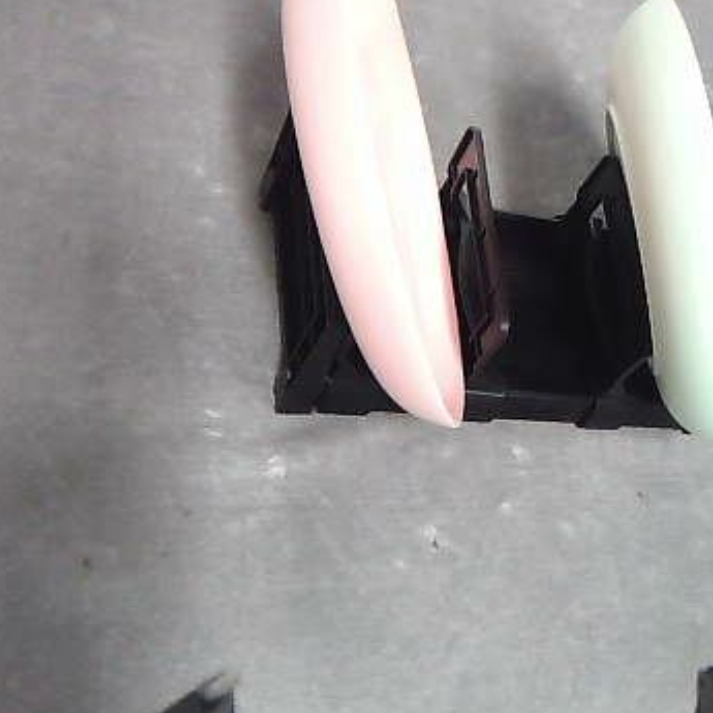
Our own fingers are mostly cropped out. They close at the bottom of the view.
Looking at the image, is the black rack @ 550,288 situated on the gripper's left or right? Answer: For the black rack @ 550,288, it's right.
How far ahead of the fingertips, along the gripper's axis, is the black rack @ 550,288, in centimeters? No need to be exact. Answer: Around 39 cm to go.
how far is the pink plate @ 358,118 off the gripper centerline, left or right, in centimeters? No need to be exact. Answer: Roughly 3 cm left for the pink plate @ 358,118.
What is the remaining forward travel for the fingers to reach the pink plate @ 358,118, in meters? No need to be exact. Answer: Approx. 0.19 m.
